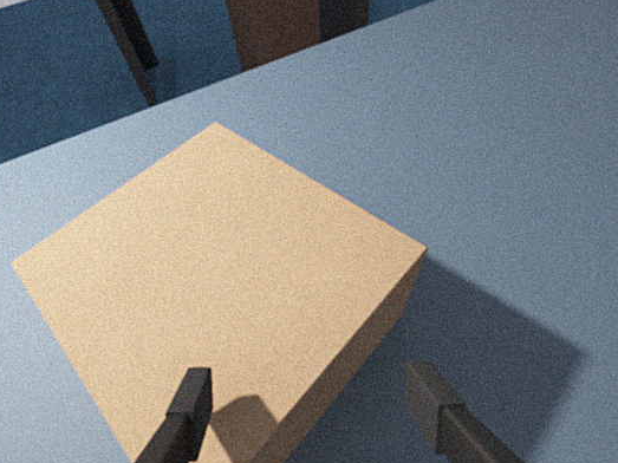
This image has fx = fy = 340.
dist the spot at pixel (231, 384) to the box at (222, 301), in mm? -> 36
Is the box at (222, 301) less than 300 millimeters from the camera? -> Yes
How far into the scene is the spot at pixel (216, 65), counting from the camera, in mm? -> 2190
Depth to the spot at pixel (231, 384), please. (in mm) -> 134
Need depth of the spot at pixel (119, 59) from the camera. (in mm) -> 2346
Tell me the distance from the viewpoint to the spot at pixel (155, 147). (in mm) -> 354
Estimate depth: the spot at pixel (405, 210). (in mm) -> 284
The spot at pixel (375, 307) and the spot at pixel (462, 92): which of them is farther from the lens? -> spot at pixel (462, 92)
